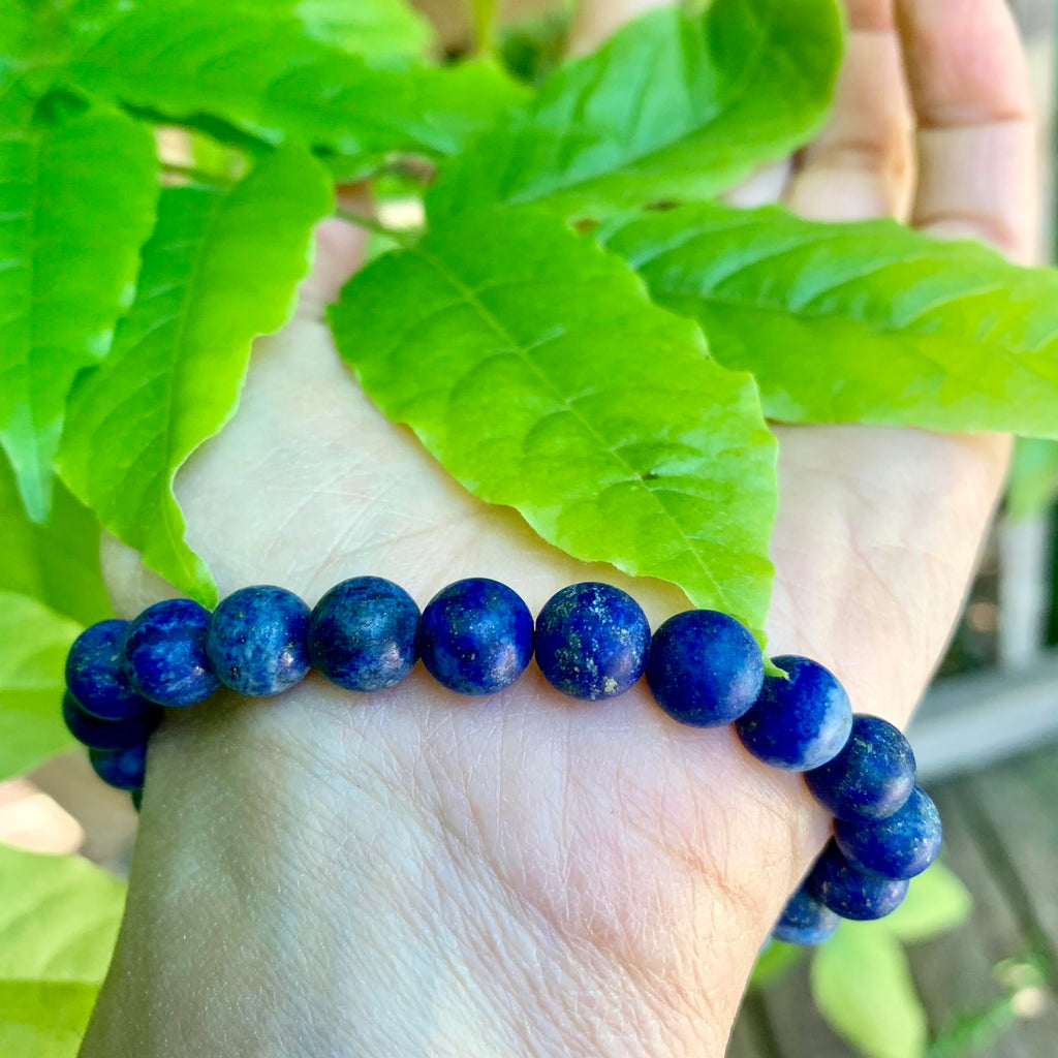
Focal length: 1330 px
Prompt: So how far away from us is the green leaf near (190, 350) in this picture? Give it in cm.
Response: The camera is 12.1 centimeters from the green leaf near (190, 350).

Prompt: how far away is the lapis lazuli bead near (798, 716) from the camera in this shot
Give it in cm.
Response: Around 11.7 centimeters.

